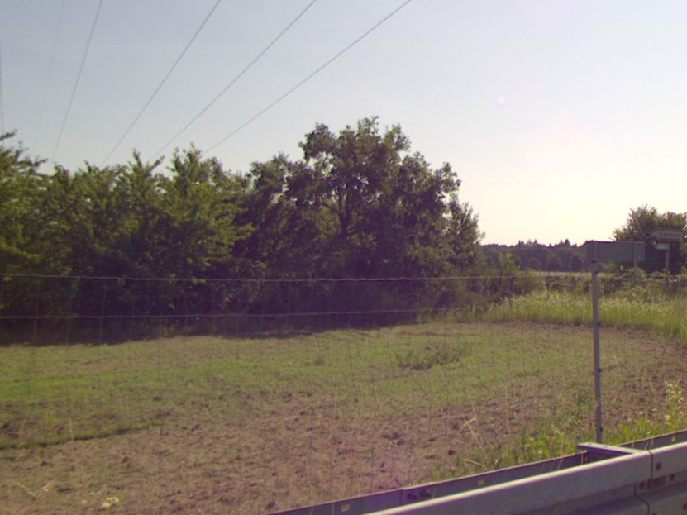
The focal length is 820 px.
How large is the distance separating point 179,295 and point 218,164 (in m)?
7.25

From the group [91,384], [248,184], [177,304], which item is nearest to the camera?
[91,384]

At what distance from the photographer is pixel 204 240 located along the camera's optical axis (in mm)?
28023

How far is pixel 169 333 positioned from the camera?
2607 centimetres

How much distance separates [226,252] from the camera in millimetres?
32943

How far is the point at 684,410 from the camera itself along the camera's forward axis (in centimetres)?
1212

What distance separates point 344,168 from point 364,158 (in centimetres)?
81

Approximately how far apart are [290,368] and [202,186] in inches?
431

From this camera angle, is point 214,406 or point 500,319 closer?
point 214,406

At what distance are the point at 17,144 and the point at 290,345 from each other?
1124 centimetres

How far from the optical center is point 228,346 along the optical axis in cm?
2223

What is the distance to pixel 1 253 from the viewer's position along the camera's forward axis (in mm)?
24502

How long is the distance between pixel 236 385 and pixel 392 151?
17158 millimetres

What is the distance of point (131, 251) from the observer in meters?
25.5

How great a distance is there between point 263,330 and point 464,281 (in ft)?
29.1

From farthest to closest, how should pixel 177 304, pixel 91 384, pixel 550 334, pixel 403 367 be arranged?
pixel 177 304
pixel 550 334
pixel 403 367
pixel 91 384

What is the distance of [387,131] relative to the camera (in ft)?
100

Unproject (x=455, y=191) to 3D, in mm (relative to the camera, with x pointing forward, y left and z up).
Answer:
(32204, -4463, 2510)

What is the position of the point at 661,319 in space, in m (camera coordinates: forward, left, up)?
(24.43, -9.79, -1.83)

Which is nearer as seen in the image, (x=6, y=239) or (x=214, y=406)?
(x=214, y=406)

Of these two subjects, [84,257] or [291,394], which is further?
[84,257]

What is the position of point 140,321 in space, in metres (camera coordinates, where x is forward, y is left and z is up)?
(27.28, 6.51, -1.99)

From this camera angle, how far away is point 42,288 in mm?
25958
